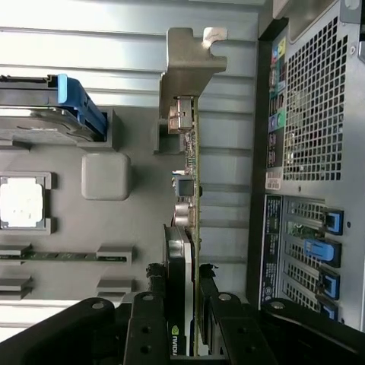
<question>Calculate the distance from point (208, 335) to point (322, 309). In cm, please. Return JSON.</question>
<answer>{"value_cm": 13.0}</answer>
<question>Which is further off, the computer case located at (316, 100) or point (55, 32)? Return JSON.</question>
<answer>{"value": "point (55, 32)"}</answer>
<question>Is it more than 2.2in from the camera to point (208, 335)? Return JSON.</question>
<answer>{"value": true}</answer>
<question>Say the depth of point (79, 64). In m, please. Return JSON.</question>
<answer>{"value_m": 0.319}</answer>
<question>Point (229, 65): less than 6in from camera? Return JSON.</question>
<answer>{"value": false}</answer>
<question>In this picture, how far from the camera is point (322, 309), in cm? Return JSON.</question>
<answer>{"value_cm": 20.4}</answer>
